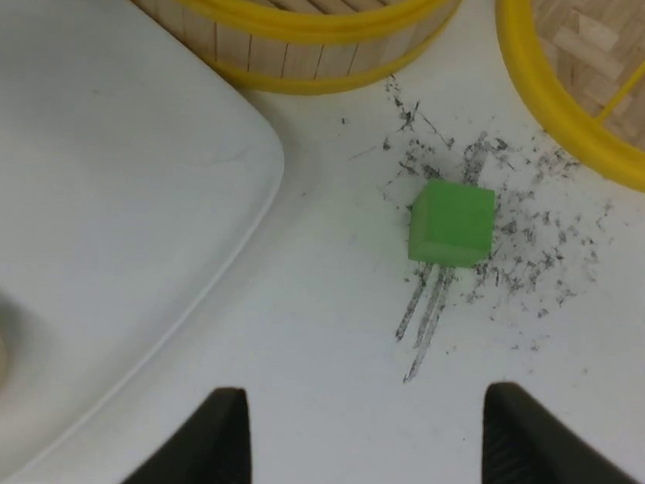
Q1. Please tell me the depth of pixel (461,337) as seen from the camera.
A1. 370 mm

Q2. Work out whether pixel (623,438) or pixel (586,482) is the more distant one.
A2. Pixel (623,438)

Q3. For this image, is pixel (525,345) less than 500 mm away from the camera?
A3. Yes

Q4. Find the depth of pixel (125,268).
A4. 351 mm

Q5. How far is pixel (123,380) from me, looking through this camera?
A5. 334 mm

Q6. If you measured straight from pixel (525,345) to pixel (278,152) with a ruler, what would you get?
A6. 167 mm

